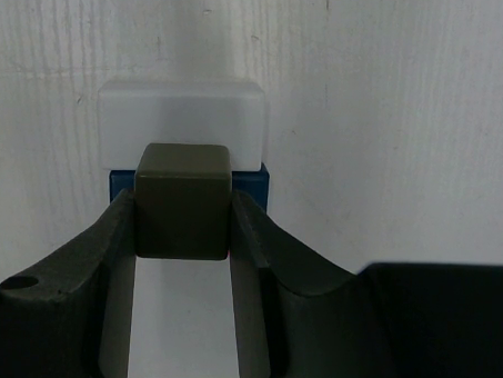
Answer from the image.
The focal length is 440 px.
<question>Would it be false to say the blue block seen at (x=253, y=183) is to the left of the white block seen at (x=142, y=113) from the camera's view?
(A) yes
(B) no</question>
<answer>(A) yes</answer>
<question>Would nudging the camera leftward bring the white block seen at (x=142, y=113) closer to the middle of the view?
(A) no
(B) yes</question>
<answer>(B) yes</answer>
<question>If you cropped rows off the bottom of the photo one at a time, which of the blue block seen at (x=253, y=183) or the white block seen at (x=142, y=113) would disappear first?
(A) the white block
(B) the blue block</question>
<answer>(B) the blue block</answer>
